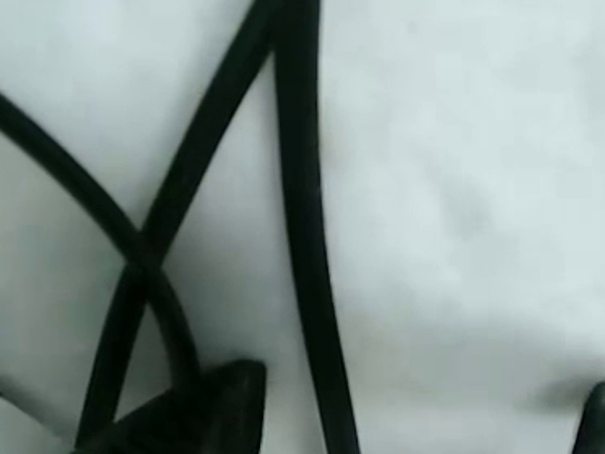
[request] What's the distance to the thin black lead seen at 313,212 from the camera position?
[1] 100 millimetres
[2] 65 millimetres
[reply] [1] 100 millimetres
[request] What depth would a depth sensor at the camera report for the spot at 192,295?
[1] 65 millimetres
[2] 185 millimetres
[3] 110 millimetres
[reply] [3] 110 millimetres
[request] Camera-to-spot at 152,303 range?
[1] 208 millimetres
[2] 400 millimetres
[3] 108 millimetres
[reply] [3] 108 millimetres
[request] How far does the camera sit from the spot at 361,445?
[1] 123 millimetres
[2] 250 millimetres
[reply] [1] 123 millimetres
